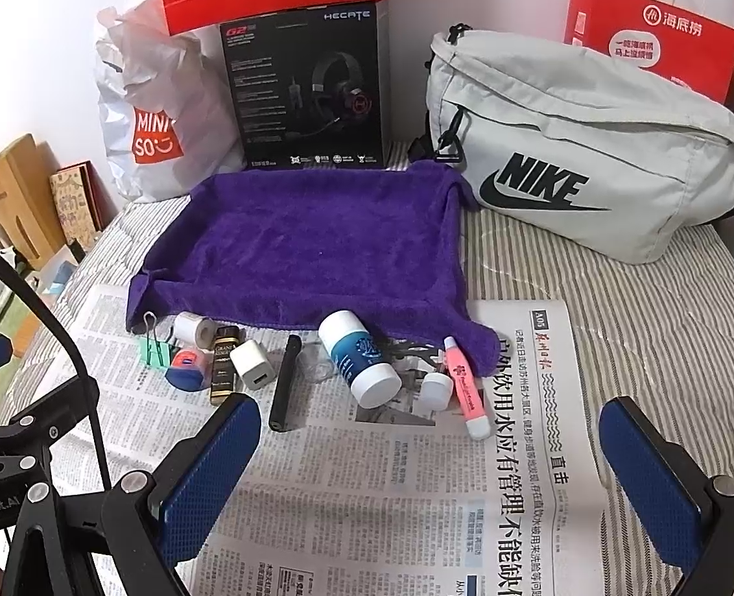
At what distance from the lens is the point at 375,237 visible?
0.426m

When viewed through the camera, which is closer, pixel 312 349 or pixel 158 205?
pixel 312 349

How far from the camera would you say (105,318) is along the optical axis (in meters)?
0.395

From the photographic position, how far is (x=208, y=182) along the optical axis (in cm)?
49.9

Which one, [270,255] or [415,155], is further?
[415,155]

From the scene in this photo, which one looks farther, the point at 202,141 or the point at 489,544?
the point at 202,141

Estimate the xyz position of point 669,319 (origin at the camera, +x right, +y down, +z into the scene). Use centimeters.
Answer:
(29.2, 2.4, 30.7)

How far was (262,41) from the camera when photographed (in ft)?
1.369

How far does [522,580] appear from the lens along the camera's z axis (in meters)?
0.193

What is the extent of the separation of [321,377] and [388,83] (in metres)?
0.412

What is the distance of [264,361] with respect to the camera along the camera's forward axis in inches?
12.20

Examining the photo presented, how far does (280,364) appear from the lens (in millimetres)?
336

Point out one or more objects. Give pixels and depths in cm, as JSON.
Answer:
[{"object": "bottle", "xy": [358, 358], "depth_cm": 28.9}]

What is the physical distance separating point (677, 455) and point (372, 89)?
491 millimetres

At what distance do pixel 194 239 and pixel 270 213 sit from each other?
0.103m

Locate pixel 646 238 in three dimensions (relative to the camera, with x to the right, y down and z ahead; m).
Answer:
(0.280, -0.059, 0.328)

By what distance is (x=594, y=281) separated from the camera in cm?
35.5

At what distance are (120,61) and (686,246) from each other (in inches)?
28.36
